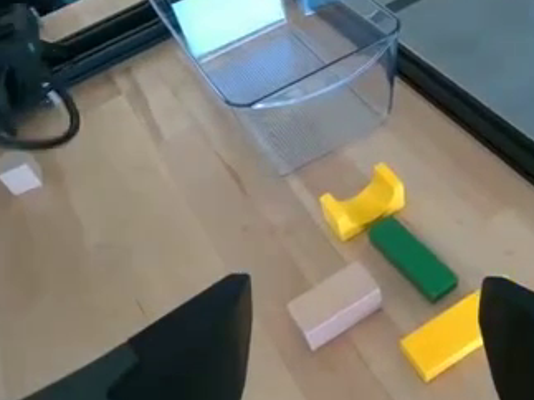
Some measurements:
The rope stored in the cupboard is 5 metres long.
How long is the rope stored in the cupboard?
5 metres
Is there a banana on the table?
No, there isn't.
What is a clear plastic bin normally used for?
It is normally used for holding and storing things.
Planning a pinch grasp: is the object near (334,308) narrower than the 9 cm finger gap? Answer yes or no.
Yes.
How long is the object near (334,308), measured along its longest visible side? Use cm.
Around 6.1 cm.
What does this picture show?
A wooden surface holds a clear plastic bin and several toy blocks in yellow, green and pale colours, with dark gripper fingers at the bottom edge.
